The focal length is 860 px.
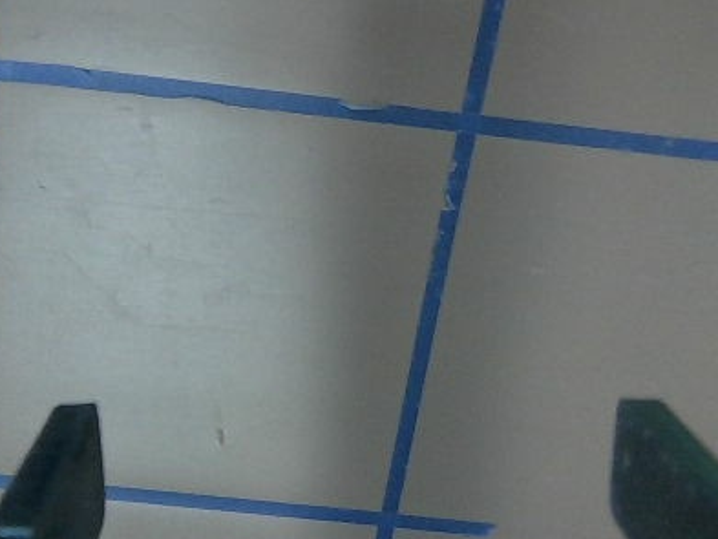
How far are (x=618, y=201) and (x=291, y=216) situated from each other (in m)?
0.166

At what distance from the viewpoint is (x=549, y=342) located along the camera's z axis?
1.545 feet

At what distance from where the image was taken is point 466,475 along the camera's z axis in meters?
0.499

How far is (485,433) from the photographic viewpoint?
1.605 ft

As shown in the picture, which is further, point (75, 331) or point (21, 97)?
point (75, 331)

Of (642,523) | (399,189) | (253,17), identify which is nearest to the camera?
(642,523)

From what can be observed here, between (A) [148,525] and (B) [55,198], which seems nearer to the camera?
(B) [55,198]

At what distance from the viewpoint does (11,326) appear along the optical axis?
0.445 metres

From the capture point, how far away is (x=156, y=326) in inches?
17.74

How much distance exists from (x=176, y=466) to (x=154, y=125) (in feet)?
0.642

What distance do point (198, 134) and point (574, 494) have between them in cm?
29.5

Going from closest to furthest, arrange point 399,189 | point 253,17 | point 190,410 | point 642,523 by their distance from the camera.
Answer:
1. point 642,523
2. point 253,17
3. point 399,189
4. point 190,410

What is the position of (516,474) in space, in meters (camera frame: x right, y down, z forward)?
(0.088, 0.115, 0.500)

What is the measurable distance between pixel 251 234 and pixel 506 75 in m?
0.149

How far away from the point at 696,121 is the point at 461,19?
12.9 centimetres

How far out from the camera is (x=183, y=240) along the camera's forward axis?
43.4 cm

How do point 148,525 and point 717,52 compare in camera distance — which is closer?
point 717,52

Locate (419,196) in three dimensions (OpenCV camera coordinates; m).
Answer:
(0.030, -0.037, 0.435)

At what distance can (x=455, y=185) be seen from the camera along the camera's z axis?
0.435 m

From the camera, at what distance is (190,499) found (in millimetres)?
492

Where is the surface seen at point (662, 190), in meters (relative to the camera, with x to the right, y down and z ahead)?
(0.153, -0.040, 0.443)

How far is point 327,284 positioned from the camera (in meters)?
0.449

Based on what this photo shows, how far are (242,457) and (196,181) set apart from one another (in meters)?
0.162
